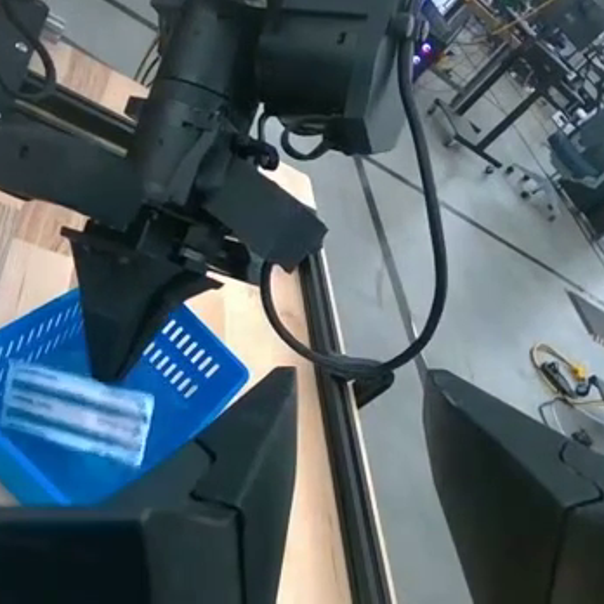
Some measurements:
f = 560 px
Distance from the fingertips to the blue basket seen at (x=193, y=375): 302 mm.
